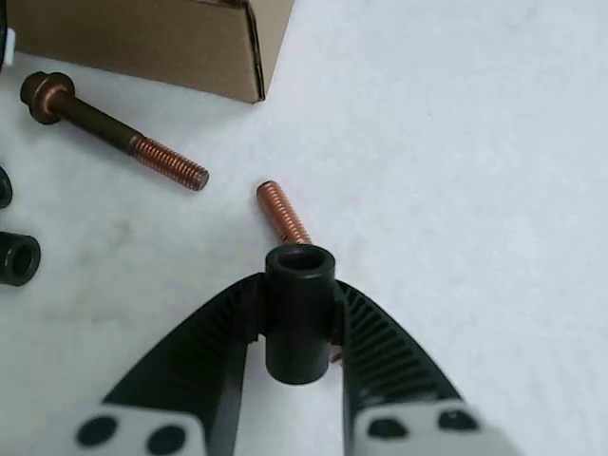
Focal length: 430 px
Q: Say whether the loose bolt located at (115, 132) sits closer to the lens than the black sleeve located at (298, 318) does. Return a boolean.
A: false
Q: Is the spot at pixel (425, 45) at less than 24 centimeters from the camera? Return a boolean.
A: true
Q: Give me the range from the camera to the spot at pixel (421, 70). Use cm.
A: 17.9 centimeters
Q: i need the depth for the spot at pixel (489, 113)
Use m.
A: 0.175 meters
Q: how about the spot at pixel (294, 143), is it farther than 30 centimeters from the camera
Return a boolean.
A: false
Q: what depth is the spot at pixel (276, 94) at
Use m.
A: 0.175 meters
